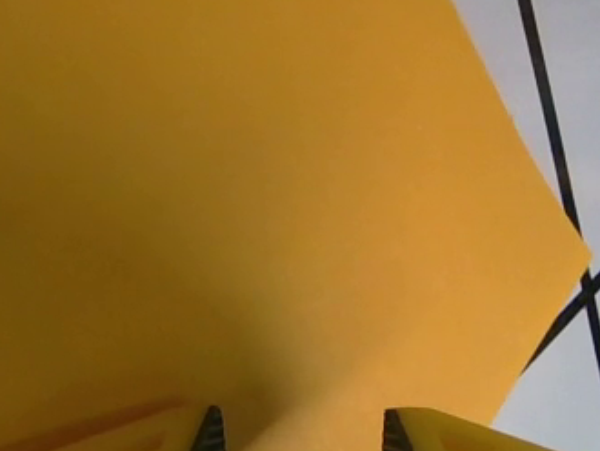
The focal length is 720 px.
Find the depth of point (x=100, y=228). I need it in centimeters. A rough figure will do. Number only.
8
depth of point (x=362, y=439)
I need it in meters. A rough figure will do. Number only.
0.12
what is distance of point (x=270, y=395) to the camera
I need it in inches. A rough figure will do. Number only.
4
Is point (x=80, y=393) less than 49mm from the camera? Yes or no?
No
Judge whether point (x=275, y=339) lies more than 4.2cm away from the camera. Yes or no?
Yes
